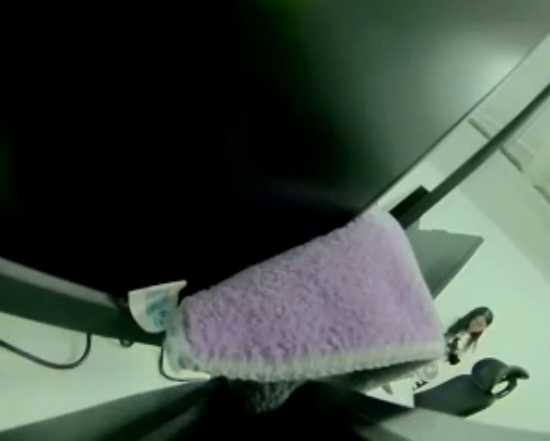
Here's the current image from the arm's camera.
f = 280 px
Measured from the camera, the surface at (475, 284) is 2.94 metres away.
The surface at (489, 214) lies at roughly 3.10 metres from the camera.
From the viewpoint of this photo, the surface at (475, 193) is 3.24 metres away.
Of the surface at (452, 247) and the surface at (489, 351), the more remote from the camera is the surface at (489, 351).
